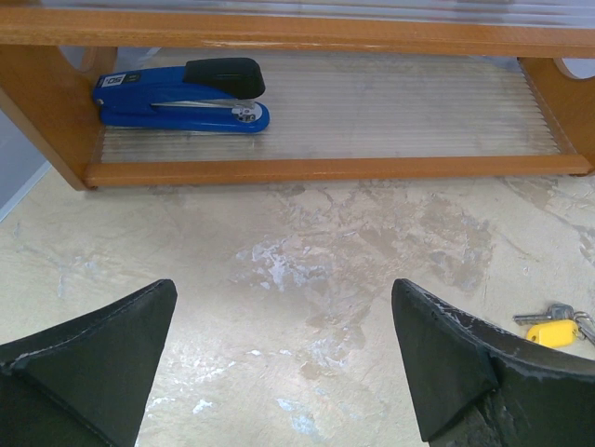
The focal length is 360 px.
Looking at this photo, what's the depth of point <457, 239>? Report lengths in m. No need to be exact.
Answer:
0.33 m
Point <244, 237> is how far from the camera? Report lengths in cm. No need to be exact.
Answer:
31 cm
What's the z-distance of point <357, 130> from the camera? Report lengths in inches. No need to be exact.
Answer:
15 in
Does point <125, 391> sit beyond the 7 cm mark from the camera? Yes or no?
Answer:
Yes
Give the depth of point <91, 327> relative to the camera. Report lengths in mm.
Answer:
92 mm
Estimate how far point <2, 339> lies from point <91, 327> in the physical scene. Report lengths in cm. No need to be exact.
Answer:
24 cm
